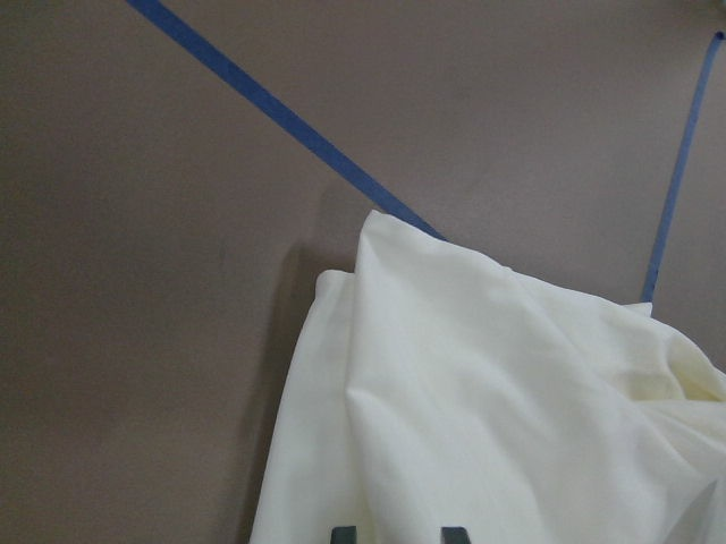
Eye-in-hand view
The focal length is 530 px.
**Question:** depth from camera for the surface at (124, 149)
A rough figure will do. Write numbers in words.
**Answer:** Twenty centimetres

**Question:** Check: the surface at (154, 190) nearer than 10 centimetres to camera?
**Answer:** Nope

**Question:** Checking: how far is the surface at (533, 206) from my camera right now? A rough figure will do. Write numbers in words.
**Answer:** Thirty-one centimetres

